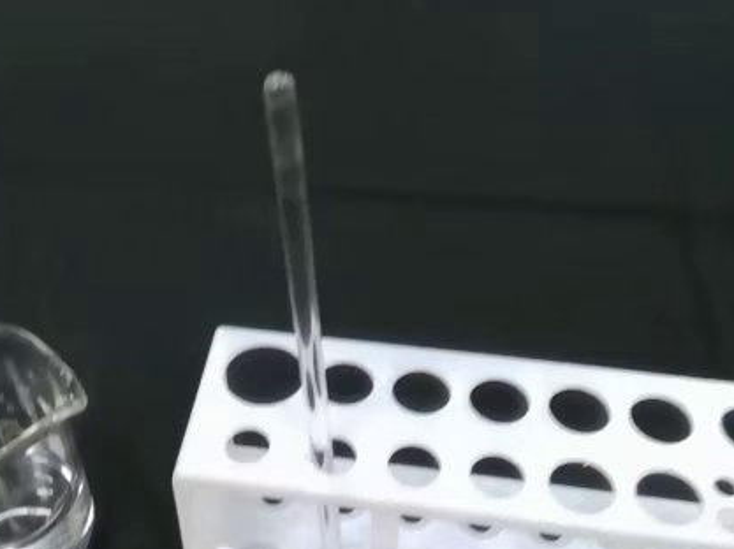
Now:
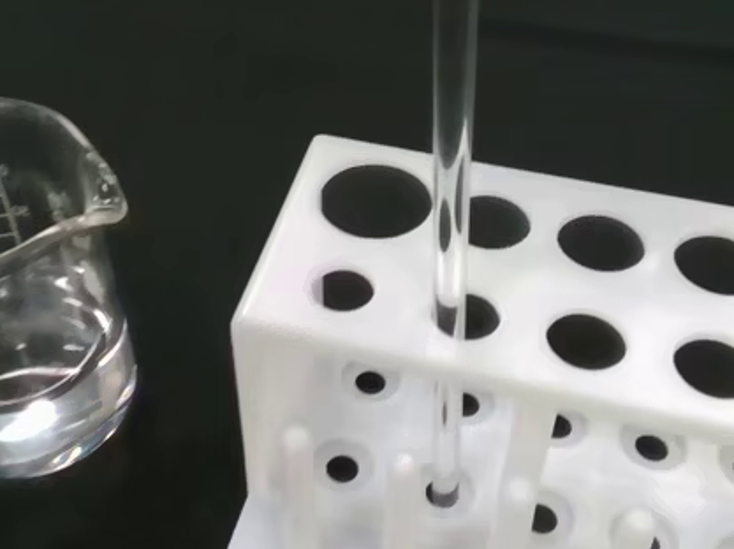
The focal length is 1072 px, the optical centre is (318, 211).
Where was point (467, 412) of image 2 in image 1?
[345, 513]
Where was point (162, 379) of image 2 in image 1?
[114, 509]
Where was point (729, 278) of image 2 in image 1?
[506, 410]
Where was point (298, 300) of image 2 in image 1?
[216, 456]
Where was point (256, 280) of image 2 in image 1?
[186, 444]
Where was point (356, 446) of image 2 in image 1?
[267, 546]
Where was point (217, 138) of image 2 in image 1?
[136, 301]
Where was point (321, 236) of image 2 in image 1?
[229, 406]
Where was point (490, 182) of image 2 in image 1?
[344, 353]
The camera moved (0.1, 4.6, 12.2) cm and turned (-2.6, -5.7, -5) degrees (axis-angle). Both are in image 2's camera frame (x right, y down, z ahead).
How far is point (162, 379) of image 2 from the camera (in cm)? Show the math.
Match in image 1: (114, 509)
Lens distortion: small
With the camera's turn undone = (114, 509) rotated by (2.6, 5.7, 5) degrees = (202, 440)
Parallax in y = 440 − 379 = 61 px
Pixels from centre = 440 − 211 = 229 px
Depth = (focal length × move down − pixels from centre × move ahead) ÷ parallax = (1072 × 4.6 − 229 × 12.2) ÷ 61 = (4931.2 − 2793.8) ÷ 61 = 2137.4 ÷ 61 = 35.0 cm
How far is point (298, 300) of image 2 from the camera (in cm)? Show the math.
Match in image 1: (216, 456)
Lens distortion: small
With the camera's turn undone = (216, 456) rotated by (2.6, 5.7, 5) degrees = (305, 399)
Parallax in y = 399 − 300 = 99 px
Pixels from centre = 399 − 211 = 188 px
Depth = (focal length × move down − pixels from centre × move ahead) ÷ parallax = (1072 × 4.6 − 188 × 12.2) ÷ 99 = (4931.2 − 2293.6) ÷ 99 = 2637.6 ÷ 99 = 26.6 cm
